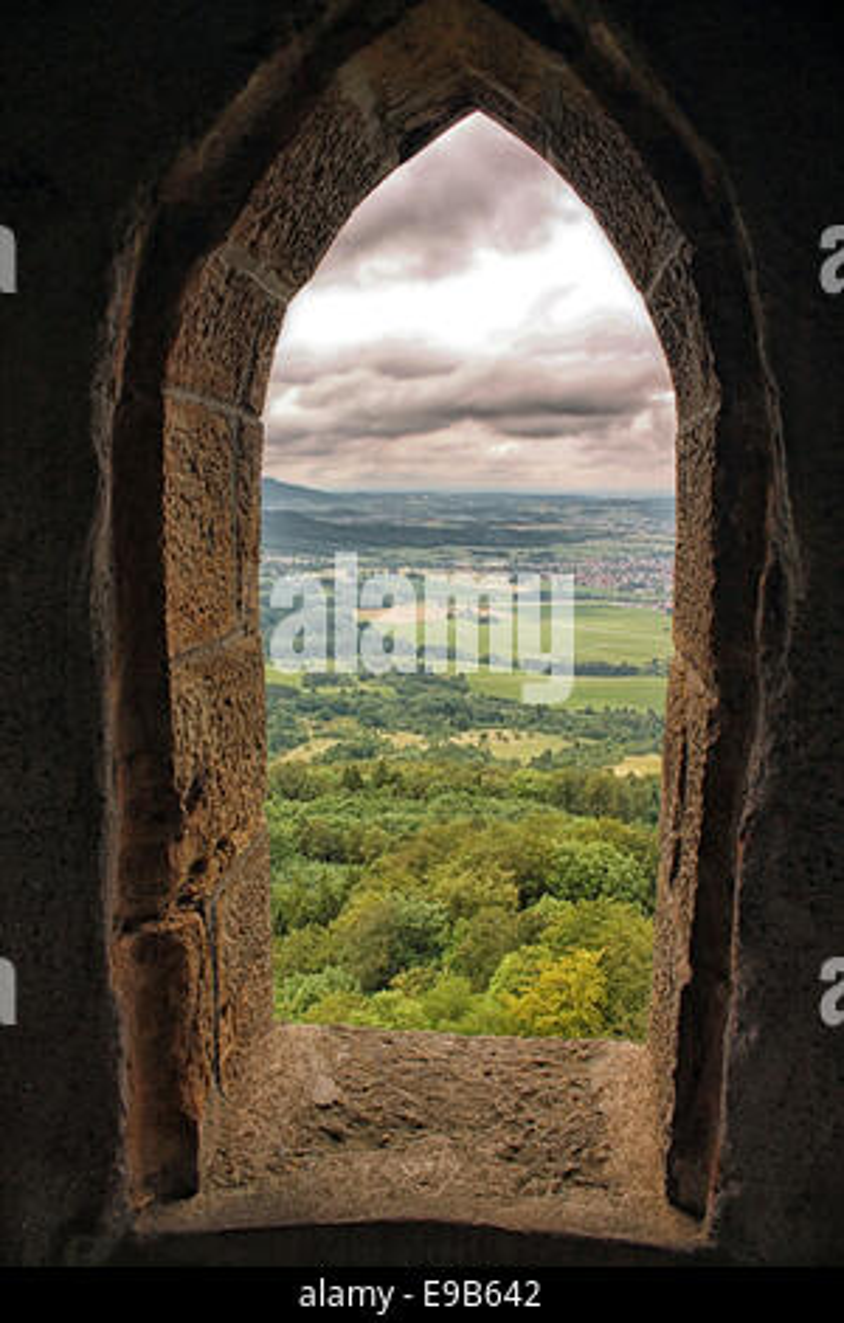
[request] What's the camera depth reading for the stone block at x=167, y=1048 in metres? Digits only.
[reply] 1.49
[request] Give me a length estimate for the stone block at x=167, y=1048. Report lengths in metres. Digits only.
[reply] 0.35
